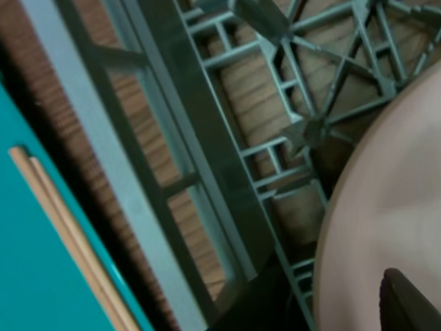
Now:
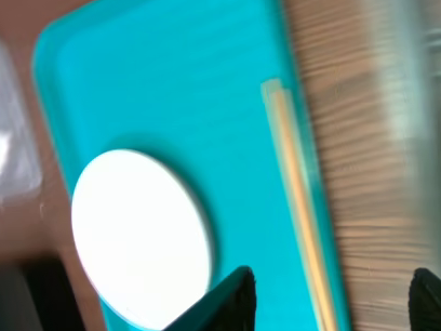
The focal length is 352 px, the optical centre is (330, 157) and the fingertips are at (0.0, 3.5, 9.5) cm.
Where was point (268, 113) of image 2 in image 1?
[28, 182]
